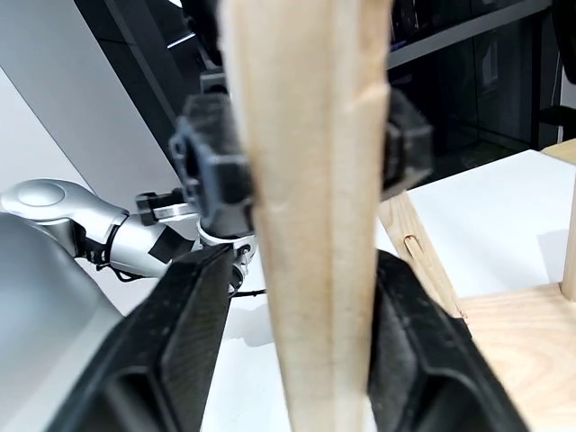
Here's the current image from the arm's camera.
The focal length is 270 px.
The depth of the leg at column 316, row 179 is 5.6 centimetres.
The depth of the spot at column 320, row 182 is 5.6 centimetres.
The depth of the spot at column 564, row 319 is 27.7 centimetres.
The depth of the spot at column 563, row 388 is 23.1 centimetres.
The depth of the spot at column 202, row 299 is 7.0 centimetres.
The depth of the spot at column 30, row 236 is 26.2 centimetres.
